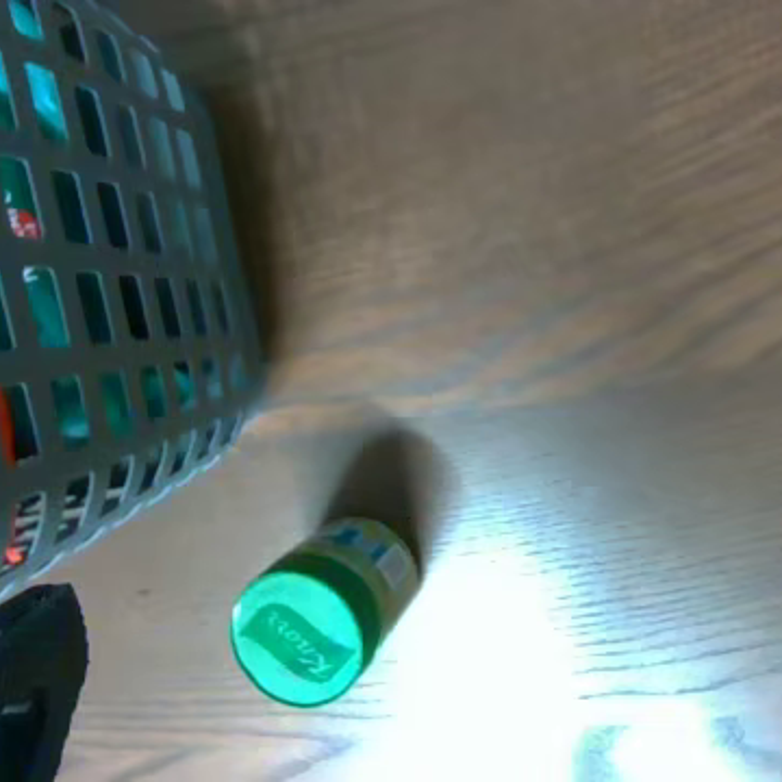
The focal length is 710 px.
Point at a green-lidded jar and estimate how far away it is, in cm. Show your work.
Location: (316, 611)
Edge pixels: (253, 681), (399, 535)
Apparent size = √((399 − 253)² + (681 − 535)²) = 206 px
Real size ≈ 9.8 cm
Distance from the camera = focal length × real size ÷ apparent size = 710 × 9.8 ÷ 206 = 33.8 cm
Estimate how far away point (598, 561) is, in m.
0.369
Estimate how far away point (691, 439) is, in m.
0.350
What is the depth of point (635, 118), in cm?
33.6
